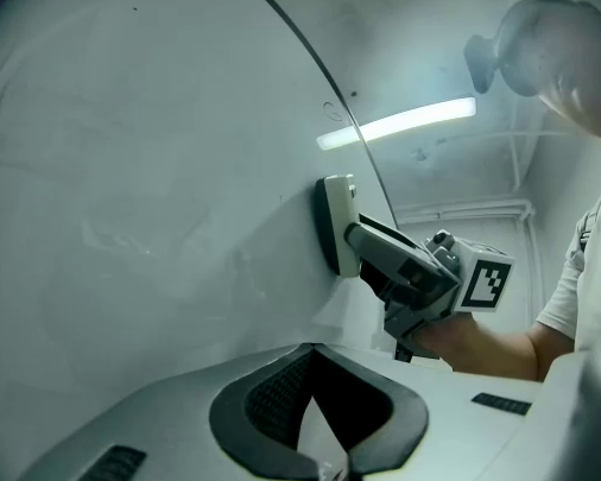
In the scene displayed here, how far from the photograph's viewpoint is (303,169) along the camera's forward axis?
0.597 ft

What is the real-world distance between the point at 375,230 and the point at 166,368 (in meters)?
0.197

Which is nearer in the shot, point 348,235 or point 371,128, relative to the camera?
point 348,235

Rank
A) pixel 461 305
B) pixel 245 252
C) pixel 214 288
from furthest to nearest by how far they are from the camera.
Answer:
pixel 461 305, pixel 245 252, pixel 214 288

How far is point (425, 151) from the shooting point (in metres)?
1.742

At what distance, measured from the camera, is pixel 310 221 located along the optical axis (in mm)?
185

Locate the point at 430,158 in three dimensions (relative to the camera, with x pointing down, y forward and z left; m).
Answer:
(-1.028, 1.791, -1.557)

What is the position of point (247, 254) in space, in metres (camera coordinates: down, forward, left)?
(0.009, 0.120, 0.036)

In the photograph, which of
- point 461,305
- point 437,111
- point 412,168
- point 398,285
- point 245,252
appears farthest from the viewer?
point 412,168

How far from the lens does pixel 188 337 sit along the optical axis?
81 millimetres

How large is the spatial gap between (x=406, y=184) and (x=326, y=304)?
270.3cm

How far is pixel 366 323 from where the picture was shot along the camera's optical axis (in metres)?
0.317

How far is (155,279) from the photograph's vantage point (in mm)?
73

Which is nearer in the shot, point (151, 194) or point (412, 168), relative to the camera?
point (151, 194)

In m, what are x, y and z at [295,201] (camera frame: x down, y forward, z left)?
(-0.037, 0.167, 0.005)

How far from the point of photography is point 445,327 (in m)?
0.167

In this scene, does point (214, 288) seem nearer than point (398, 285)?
Yes

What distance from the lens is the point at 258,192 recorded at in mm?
132

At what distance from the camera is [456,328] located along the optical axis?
0.526ft

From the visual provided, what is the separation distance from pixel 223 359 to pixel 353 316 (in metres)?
0.218

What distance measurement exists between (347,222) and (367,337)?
10.77 inches

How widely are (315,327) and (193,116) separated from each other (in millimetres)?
205

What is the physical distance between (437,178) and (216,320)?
9.218ft
